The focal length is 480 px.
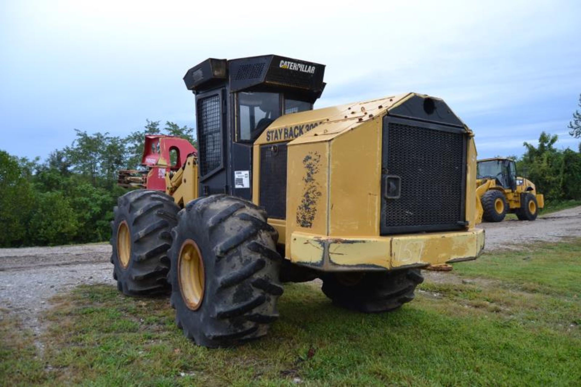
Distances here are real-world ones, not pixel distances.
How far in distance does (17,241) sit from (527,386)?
33763 millimetres

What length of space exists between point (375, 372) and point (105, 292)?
4056mm

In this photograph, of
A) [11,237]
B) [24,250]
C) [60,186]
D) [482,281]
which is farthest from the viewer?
[60,186]

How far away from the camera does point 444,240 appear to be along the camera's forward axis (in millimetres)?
4031

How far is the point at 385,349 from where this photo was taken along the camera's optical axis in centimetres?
415

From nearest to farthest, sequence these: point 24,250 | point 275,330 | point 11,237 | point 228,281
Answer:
point 228,281 → point 275,330 → point 24,250 → point 11,237

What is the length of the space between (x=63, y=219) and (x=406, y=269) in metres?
31.9

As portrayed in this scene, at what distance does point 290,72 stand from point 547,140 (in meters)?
35.8

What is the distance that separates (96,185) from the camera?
40.2 metres

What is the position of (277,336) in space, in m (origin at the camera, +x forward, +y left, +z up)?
(4.44, 0.12, -1.34)

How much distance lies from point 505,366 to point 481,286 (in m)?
3.35

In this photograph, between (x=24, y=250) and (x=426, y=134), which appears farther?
(x=24, y=250)

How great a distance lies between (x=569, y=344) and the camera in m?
4.34

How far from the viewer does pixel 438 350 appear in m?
4.10

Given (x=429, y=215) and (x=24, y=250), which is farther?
(x=24, y=250)

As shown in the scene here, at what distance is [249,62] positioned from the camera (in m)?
5.07

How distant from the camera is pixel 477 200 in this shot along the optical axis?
17000 millimetres

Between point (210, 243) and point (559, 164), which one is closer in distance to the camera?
point (210, 243)

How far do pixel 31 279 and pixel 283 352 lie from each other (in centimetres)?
500

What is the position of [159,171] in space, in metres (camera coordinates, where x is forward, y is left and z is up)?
(8.32, 2.28, 0.39)

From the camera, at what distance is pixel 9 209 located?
30203mm

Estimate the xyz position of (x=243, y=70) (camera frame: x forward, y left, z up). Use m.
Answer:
(5.11, 0.51, 1.33)

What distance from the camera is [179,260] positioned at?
4.61 metres
